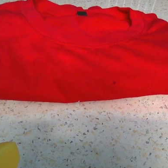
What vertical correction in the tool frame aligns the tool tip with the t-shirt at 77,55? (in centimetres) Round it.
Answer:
Up by 2 centimetres
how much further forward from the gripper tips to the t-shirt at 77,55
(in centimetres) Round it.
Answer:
11 centimetres
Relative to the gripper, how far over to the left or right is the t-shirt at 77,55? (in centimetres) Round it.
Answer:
Left by 3 centimetres
